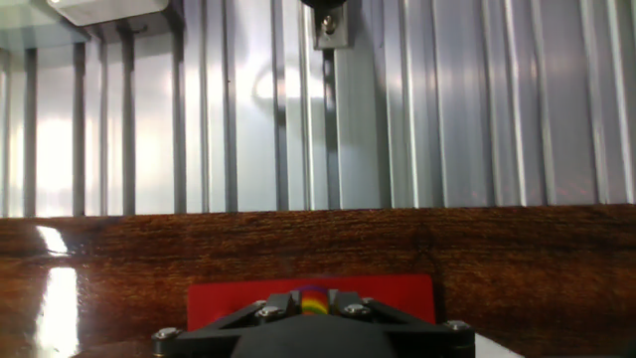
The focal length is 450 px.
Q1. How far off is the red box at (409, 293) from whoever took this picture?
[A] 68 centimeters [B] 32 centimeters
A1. B

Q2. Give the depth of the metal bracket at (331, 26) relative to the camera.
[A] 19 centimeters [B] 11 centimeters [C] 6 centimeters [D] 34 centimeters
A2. D

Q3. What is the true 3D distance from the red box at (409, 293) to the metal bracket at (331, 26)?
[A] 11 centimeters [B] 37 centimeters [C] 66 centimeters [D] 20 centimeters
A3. D

